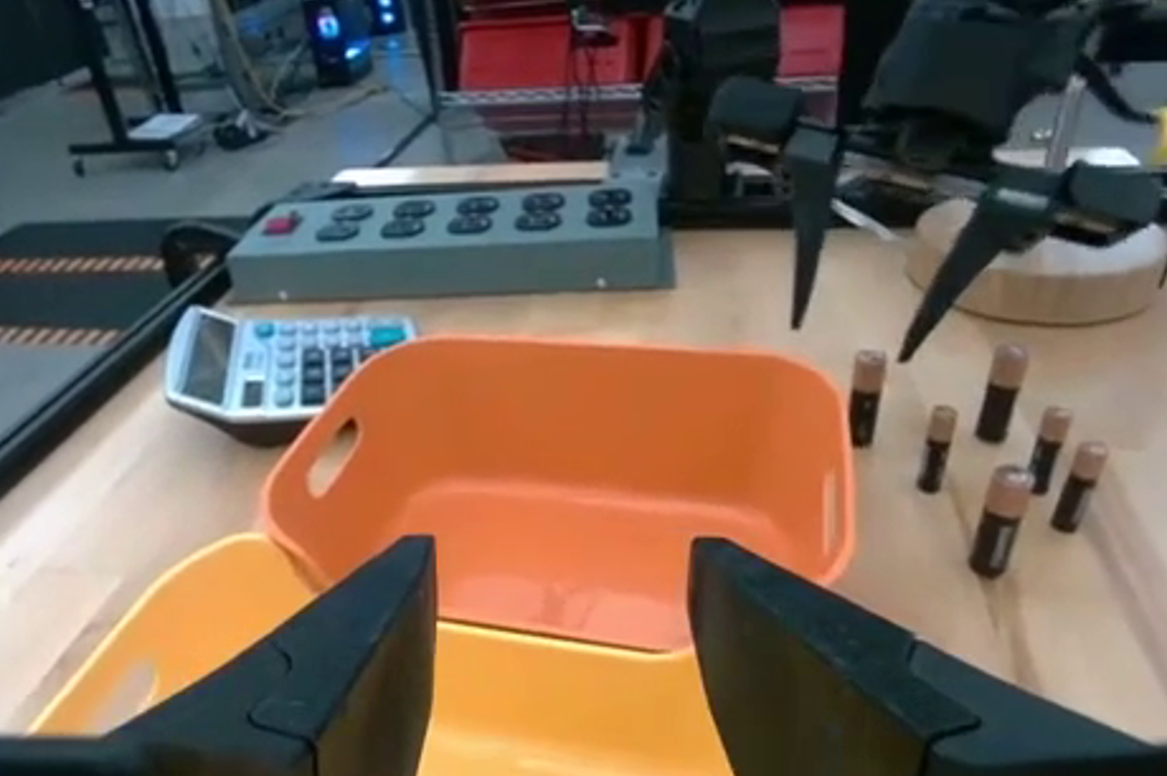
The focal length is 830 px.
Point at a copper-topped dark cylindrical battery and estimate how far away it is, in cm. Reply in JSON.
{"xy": [1008, 371], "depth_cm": 39.5}
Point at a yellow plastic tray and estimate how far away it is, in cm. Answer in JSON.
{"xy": [574, 772], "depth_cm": 28.3}
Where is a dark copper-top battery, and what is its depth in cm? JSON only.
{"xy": [871, 358], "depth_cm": 39.5}
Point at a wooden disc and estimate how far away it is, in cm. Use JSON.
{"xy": [1069, 282], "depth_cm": 48.3}
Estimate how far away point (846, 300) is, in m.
0.552
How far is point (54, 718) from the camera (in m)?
0.233
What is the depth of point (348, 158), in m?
4.402
